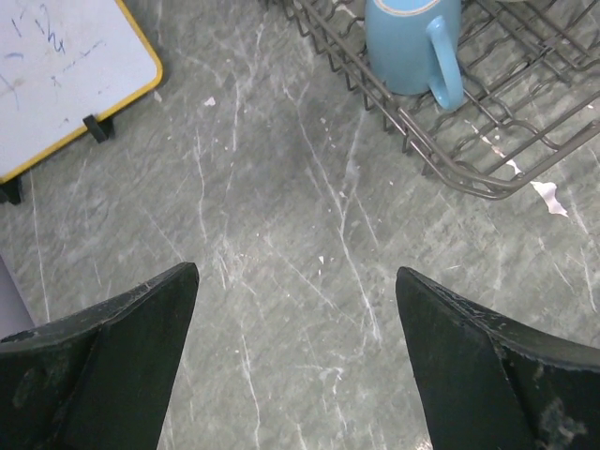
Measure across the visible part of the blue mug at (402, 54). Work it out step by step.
True size ≈ 7.7 cm
Opposite edges: (368, 54), (456, 54)
Size in the image = 456 − 368 = 88 px
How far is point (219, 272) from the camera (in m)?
0.385
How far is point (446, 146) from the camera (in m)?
0.351
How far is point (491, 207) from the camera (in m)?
0.333
